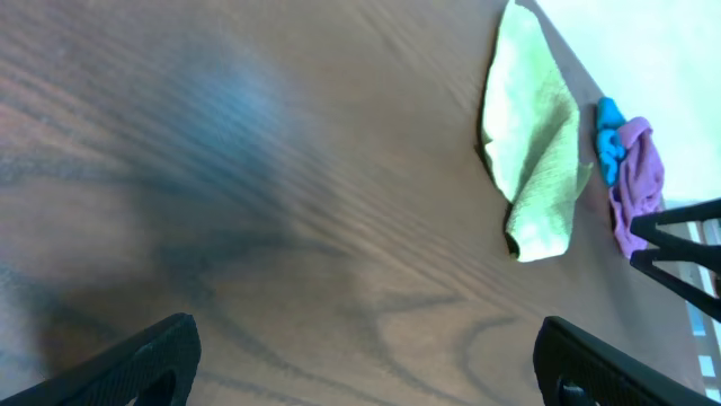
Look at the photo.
**Question:** Distance of the surface at [407, 148] from the lens?
**Answer:** Roughly 28.8 cm from the viewpoint.

**Question:** Looking at this photo, what's the depth of the surface at [650, 69]?
**Answer:** Around 72.3 cm.

**Question:** i need the depth for the surface at [184, 196]
**Answer:** Its depth is about 17.2 cm.

**Question:** Distance of the surface at [20, 36] from the lens?
**Answer:** The surface at [20, 36] sits about 14.5 cm away.

**Question:** How far is the surface at [157, 182] from me, looking through this camera?
**Answer:** Its depth is about 16.6 cm.

**Question:** does the surface at [537, 259] exceed 30 cm in distance from the camera
Yes or no?
**Answer:** Yes

